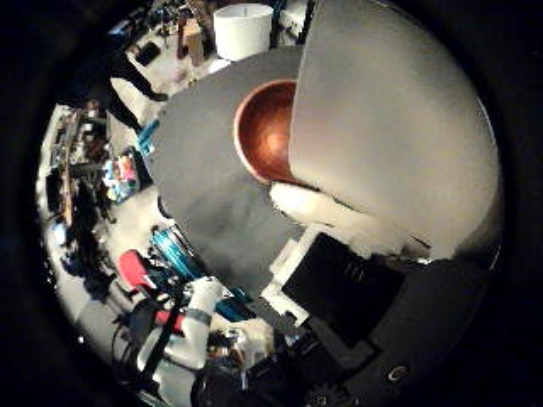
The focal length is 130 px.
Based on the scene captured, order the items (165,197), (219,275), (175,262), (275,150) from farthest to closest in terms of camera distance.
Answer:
(175,262), (219,275), (165,197), (275,150)

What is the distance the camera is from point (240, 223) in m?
0.30

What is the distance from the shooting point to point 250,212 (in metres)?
0.29

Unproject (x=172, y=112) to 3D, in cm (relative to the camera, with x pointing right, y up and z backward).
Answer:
(-25.3, 22.4, -23.6)

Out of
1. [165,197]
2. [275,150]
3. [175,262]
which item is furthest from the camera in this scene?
[175,262]

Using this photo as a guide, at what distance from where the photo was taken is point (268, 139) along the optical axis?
22.1cm

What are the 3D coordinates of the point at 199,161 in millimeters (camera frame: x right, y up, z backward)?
(-164, 87, -266)

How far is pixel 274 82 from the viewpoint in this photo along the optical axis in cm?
16.0

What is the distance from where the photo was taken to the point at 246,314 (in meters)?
0.56

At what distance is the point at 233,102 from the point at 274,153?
16.7 cm

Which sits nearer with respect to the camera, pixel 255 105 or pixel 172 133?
pixel 255 105

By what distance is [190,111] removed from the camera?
0.787 feet

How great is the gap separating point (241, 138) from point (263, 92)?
0.287 ft

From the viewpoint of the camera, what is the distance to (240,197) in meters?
0.29

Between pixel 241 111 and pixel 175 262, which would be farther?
pixel 175 262

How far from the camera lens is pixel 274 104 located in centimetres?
20.3

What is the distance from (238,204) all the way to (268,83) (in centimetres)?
24.2

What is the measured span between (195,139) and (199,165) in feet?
0.20

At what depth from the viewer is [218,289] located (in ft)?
1.40

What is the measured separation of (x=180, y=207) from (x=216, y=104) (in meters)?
0.26

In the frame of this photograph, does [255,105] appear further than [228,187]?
No

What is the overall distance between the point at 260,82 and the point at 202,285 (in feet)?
2.29

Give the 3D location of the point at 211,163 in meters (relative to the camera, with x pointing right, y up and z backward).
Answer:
(-0.134, 0.082, -0.269)
